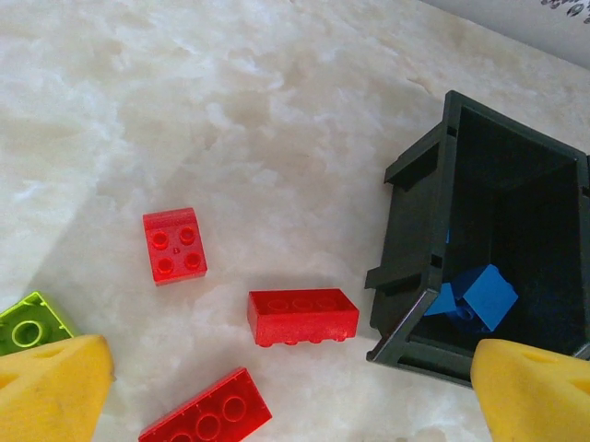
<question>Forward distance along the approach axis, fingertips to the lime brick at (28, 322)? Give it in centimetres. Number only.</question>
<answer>7.4</answer>
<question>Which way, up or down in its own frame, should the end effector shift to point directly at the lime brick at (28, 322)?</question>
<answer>down</answer>
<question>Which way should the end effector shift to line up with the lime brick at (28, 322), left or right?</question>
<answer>left</answer>
